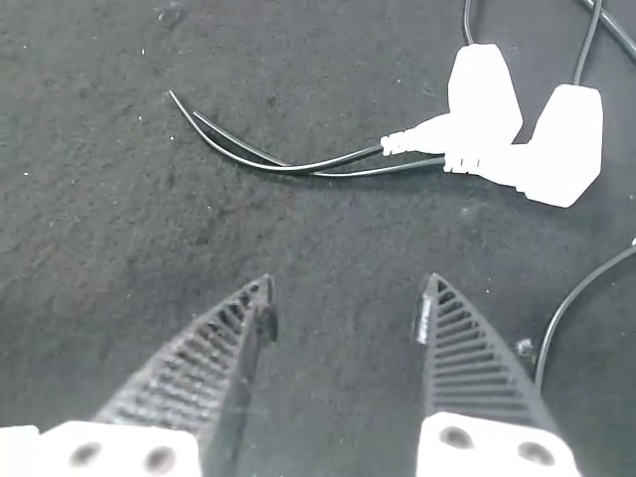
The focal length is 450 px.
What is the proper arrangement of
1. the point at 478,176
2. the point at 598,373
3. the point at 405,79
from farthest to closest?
the point at 405,79 > the point at 478,176 > the point at 598,373

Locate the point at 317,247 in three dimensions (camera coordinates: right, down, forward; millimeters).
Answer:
(2, 8, 203)

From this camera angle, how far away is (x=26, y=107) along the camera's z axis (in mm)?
242

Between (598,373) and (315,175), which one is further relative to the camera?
(315,175)

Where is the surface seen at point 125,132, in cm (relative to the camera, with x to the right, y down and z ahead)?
(-9.6, -5.1, 23.3)

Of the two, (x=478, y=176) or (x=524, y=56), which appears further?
(x=524, y=56)

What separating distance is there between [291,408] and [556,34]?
228 millimetres

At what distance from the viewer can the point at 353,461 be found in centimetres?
17.1

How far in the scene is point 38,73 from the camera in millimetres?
251

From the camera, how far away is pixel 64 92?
0.244m

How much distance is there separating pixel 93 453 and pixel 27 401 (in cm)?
14.7

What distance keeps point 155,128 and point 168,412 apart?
7.15 inches

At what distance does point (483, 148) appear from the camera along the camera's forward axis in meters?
0.196

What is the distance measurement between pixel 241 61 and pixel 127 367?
16.4 cm

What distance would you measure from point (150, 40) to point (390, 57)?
13.4cm

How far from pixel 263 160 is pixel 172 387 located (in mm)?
149

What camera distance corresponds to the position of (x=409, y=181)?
0.212 meters

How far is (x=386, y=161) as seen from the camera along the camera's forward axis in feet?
0.711

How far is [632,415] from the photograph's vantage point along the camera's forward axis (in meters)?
0.169

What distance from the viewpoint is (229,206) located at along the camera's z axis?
21.4 cm

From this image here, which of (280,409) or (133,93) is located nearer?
(280,409)

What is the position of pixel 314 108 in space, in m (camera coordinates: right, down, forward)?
(0.001, -0.063, 0.231)

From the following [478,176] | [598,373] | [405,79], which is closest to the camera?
[598,373]
